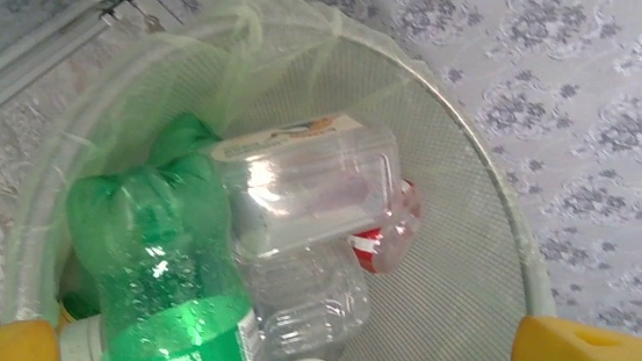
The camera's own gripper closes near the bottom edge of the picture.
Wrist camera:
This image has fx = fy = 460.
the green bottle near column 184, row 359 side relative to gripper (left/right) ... left
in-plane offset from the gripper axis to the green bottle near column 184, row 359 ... left by 3.4 cm, down by 5.7 cm
